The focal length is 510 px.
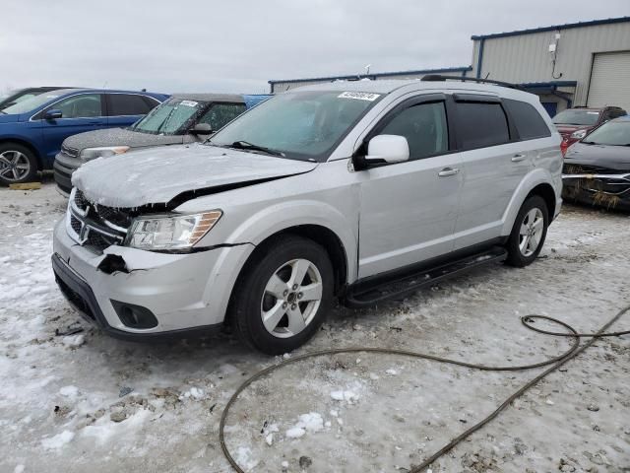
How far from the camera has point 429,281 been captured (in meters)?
4.07

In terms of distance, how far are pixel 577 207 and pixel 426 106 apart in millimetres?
6118

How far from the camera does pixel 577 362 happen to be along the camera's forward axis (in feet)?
11.3

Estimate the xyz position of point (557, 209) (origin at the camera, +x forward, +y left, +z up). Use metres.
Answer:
(5.54, -2.61, 0.29)

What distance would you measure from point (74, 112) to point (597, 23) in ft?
64.0

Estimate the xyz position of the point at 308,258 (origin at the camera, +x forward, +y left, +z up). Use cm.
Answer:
(326, 4, -14)

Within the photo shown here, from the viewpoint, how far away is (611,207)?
8172mm

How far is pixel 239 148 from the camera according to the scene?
3834mm

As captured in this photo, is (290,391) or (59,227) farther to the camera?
(59,227)

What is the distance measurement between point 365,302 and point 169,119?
519cm

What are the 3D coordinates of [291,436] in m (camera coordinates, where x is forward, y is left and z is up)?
(2.60, 0.12, -1.01)

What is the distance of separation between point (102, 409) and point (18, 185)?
7.55 m

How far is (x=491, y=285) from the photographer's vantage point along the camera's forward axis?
484 cm

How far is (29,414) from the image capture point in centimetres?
272

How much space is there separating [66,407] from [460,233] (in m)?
3.16

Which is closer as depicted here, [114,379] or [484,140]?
[114,379]

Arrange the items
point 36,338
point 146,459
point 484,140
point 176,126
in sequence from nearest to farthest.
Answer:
point 146,459, point 36,338, point 484,140, point 176,126

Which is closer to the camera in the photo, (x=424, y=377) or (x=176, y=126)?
(x=424, y=377)

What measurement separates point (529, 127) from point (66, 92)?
26.8ft

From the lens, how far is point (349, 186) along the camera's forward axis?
11.1 ft

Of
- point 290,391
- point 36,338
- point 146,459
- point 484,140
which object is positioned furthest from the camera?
point 484,140

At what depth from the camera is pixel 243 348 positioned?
11.4 ft

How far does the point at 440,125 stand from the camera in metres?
4.14
